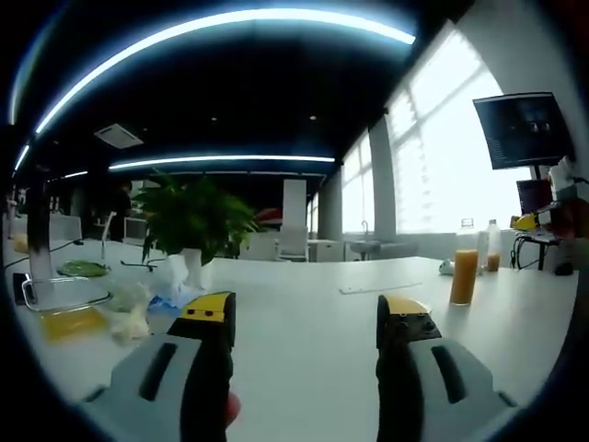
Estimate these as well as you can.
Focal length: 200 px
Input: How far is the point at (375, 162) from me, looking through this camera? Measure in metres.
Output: 2.834
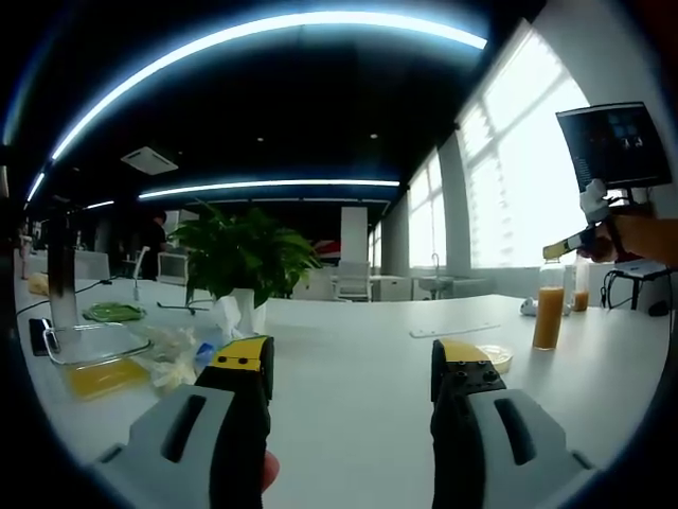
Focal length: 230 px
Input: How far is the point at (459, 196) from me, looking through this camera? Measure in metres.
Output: 2.424
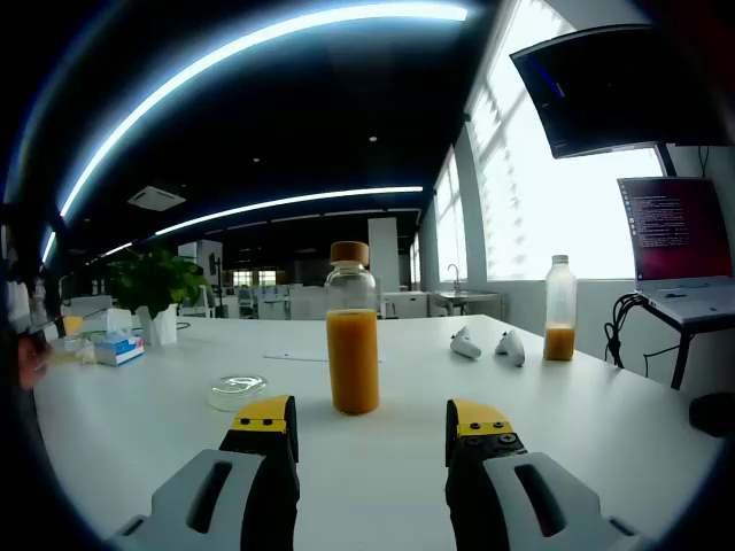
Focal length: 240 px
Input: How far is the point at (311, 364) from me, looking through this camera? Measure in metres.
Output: 0.499
